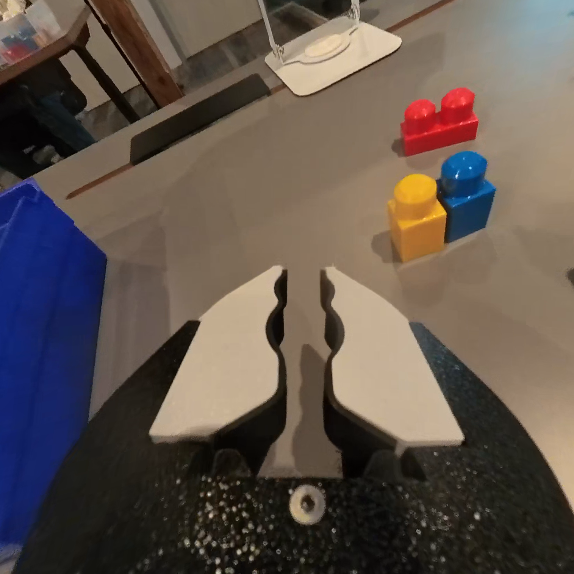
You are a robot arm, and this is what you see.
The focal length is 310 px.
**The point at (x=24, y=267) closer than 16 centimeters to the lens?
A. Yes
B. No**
B

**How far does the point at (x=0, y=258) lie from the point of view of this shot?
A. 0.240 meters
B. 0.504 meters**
A

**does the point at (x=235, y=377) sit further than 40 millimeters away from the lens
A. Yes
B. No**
A

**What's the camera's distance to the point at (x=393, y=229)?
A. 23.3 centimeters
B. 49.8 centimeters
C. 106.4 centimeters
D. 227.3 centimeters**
A

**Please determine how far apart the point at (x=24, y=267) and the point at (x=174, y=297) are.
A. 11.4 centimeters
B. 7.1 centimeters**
A

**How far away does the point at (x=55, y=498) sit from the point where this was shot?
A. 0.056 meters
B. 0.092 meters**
A

